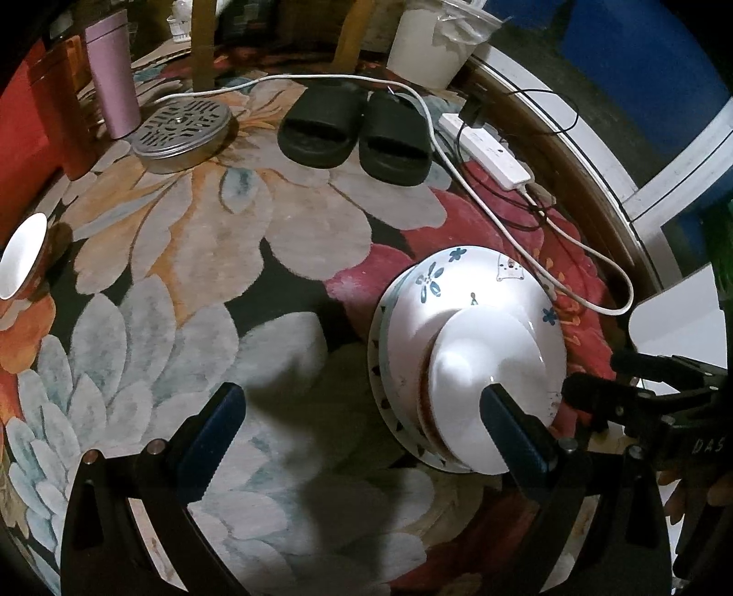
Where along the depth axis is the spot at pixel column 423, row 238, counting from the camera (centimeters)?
That's 30.5 centimeters.
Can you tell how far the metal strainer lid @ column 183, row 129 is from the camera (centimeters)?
That's 23.9 centimeters.
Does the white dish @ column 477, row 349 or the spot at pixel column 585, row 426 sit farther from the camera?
Probably the spot at pixel column 585, row 426.
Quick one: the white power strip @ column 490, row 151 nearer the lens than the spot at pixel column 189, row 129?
no
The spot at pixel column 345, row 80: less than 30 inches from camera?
yes
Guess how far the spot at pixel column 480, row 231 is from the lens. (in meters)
0.339 meters from the camera.
